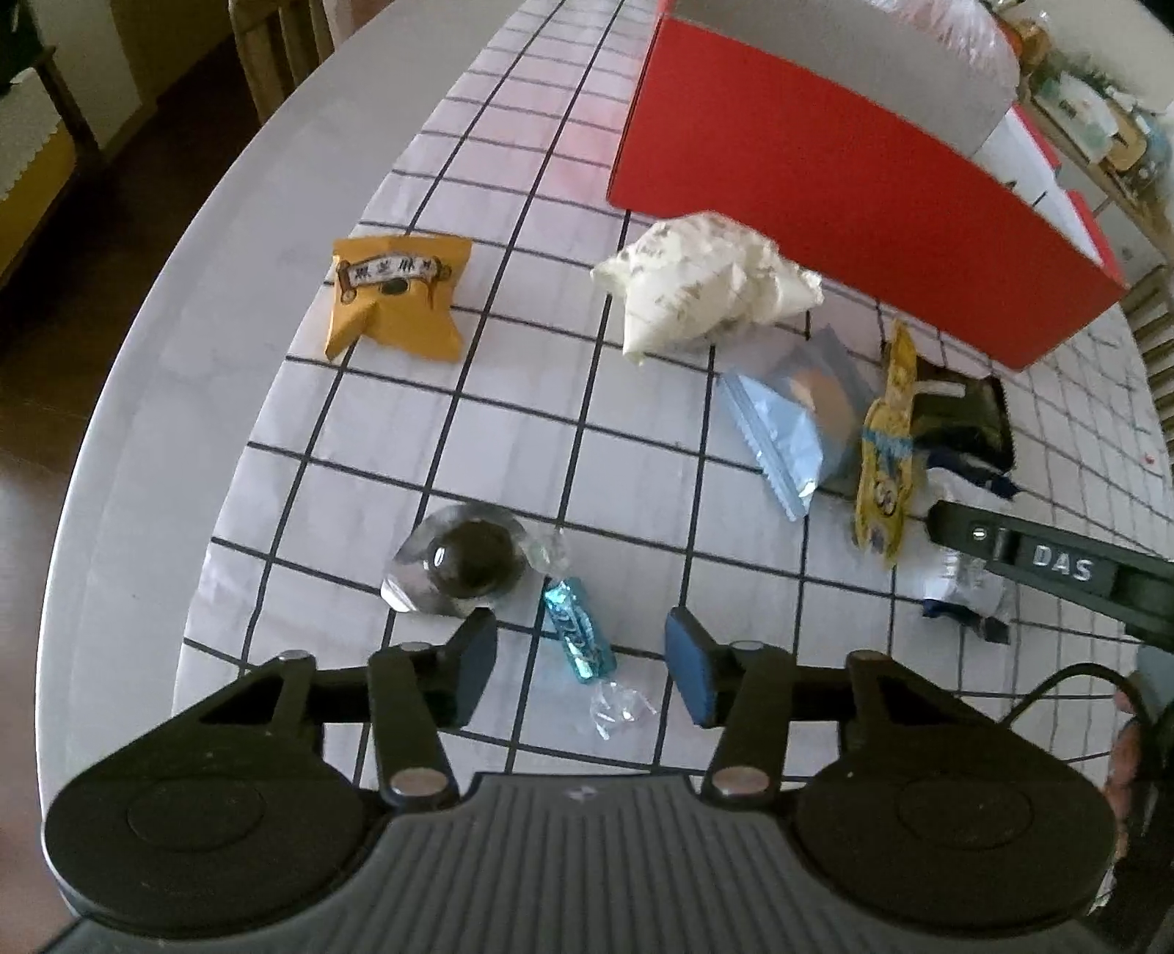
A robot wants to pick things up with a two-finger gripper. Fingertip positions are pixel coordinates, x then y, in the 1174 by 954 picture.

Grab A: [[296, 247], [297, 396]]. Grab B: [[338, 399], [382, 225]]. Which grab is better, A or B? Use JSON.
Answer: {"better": "B", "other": "misses"}

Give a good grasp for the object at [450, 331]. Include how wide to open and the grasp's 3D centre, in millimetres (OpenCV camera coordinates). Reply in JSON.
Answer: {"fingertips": [[379, 385], [398, 227]], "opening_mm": 82, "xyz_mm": [-77, -77, 203]}

